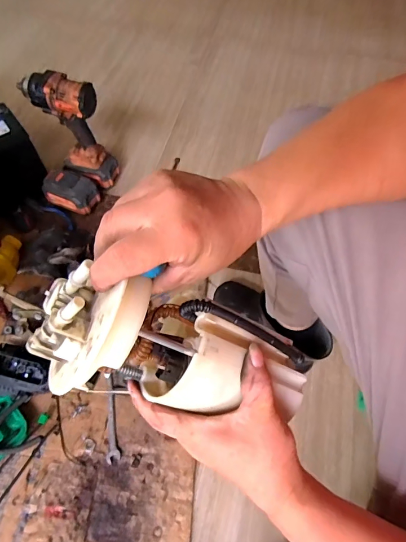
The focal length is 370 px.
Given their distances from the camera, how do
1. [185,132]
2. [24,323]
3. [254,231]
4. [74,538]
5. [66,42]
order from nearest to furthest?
[254,231] → [74,538] → [24,323] → [185,132] → [66,42]

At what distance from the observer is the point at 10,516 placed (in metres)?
0.63

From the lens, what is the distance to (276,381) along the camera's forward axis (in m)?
0.32

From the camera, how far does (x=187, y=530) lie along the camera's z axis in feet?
1.98

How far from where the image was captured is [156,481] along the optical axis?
2.130 ft

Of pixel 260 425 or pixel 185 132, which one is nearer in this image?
pixel 260 425

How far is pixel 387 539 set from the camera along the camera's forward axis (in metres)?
0.27

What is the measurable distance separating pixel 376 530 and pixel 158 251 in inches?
10.34

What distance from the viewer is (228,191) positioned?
27.6 centimetres

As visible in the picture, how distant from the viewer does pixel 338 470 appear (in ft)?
2.15

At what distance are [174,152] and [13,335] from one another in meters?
0.79

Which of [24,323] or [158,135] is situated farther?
[158,135]

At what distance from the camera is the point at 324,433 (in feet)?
2.28

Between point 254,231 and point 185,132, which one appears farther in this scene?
point 185,132

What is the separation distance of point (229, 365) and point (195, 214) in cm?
12.6

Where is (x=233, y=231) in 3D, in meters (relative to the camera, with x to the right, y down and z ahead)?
(0.022, -0.028, 0.258)

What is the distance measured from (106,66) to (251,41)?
57.0 cm

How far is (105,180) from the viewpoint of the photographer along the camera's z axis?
3.199ft

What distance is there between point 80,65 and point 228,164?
71.3 cm

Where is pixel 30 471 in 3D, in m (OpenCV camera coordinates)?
(-0.311, 0.361, 0.659)

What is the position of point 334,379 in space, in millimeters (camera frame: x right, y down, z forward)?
(257, 212, 713)

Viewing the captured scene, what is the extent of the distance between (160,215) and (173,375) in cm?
13.8

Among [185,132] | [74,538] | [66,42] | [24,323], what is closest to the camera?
[74,538]
